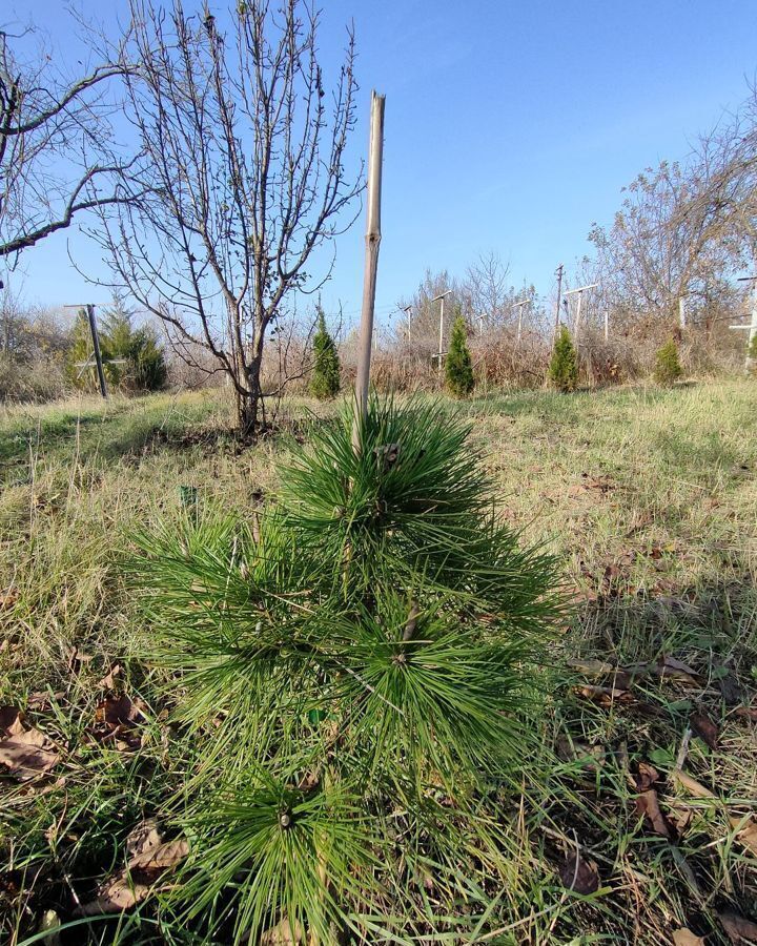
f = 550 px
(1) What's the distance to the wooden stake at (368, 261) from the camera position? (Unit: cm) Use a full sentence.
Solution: Measured from the camera, the wooden stake at (368, 261) is 77.0 cm away.
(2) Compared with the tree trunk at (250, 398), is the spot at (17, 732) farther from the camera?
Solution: no
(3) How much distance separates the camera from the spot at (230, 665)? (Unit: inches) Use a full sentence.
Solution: The spot at (230, 665) lies at roughly 32.1 in from the camera.
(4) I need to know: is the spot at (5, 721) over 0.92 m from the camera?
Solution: yes
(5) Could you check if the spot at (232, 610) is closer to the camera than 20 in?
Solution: no
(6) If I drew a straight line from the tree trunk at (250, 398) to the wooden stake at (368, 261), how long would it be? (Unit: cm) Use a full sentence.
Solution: In the real scene, the tree trunk at (250, 398) and the wooden stake at (368, 261) are separated by 263.5 cm, point to point.
